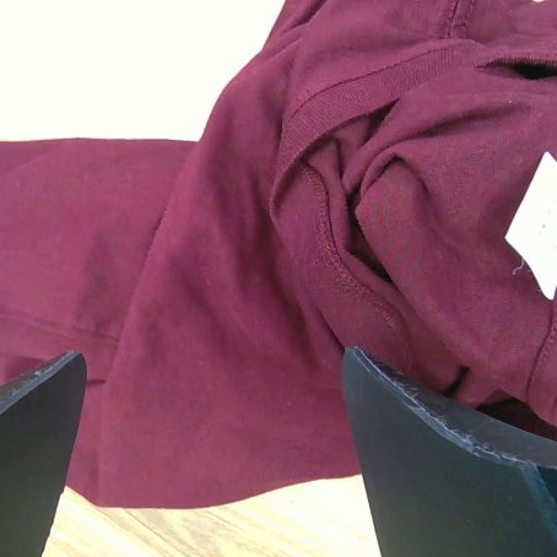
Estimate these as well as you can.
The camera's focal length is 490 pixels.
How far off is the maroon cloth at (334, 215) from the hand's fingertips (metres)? 0.068 m.
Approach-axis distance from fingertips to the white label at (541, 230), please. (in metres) 0.020 m.
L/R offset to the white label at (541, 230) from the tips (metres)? 0.094 m to the right.
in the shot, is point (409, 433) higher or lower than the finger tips Lower.
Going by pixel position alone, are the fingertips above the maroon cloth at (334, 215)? No.
